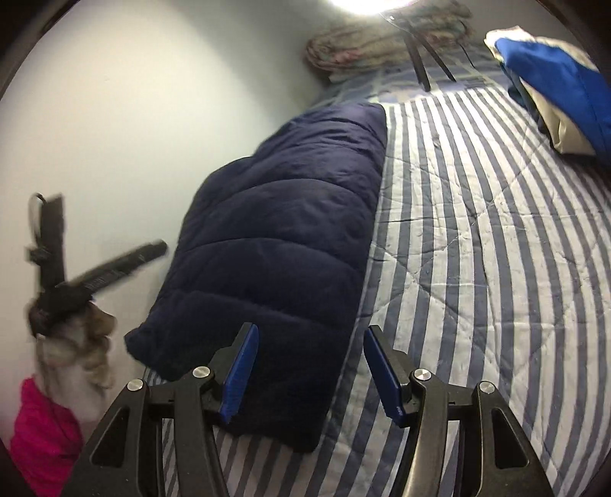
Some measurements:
### Is the spot at pixel (406, 415) in excess of 3.2 centimeters from the lens?
[A] Yes
[B] No
A

### Report the depth value at the spot at pixel (189, 147).
[A] 43.4 centimeters
[B] 11.5 centimeters
[C] 22.3 centimeters
A

### Give the 3D distance separating the spot at pixel (406, 415) and the spot at pixel (436, 372).
[A] 8.7 centimeters
[B] 4.2 centimeters
A

### Let me check the distance from the spot at pixel (250, 409) to the spot at pixel (378, 462).
[A] 9.2 centimeters
[B] 26.9 centimeters
[C] 13.2 centimeters
[D] 18.9 centimeters
A

### Measure how much further back the spot at pixel (422, 224) is relative to the spot at pixel (378, 462).
[A] 8.2 centimeters
[B] 3.8 centimeters
A

### Say which is nearer to the lens: the spot at pixel (436, 372) or the spot at pixel (314, 91).
[A] the spot at pixel (436, 372)
[B] the spot at pixel (314, 91)
A

### What's the camera depth reading for the spot at pixel (250, 409)?
[A] 25.7 centimeters
[B] 13.0 centimeters
B

